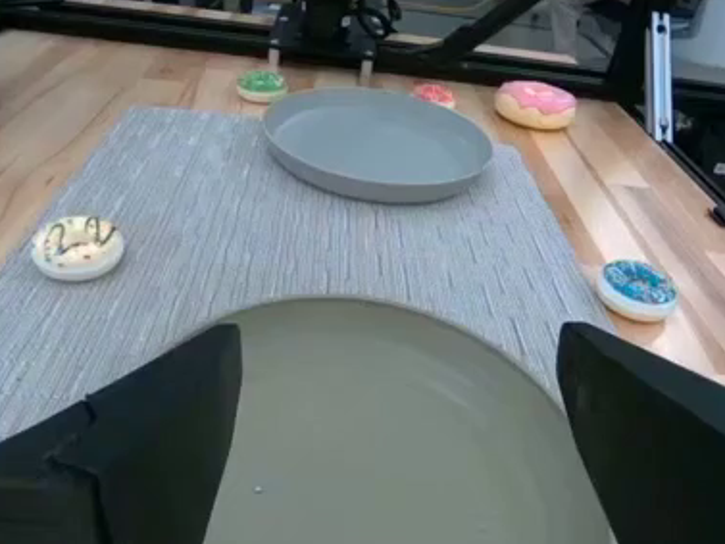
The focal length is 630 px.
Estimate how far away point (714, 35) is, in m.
3.002
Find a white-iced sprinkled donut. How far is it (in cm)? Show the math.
Location: (77, 243)
Opposite edges: (33, 247), (122, 247)
Apparent size = 122 - 33 = 89 px
True size ≈ 4.7 cm
Distance from the camera = focal length × true size / apparent size = 630 × 4.7 / 89 = 33.3 cm
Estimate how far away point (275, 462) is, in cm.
26.2
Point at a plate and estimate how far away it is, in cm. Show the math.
Location: (375, 145)
Opposite edges: (266, 129), (487, 162)
Apparent size = √((487 - 266)² + (162 - 129)²) = 223 px
True size ≈ 19.1 cm
Distance from the camera = focal length × true size / apparent size = 630 × 19.1 / 223 = 54.0 cm
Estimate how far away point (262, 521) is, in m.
0.238
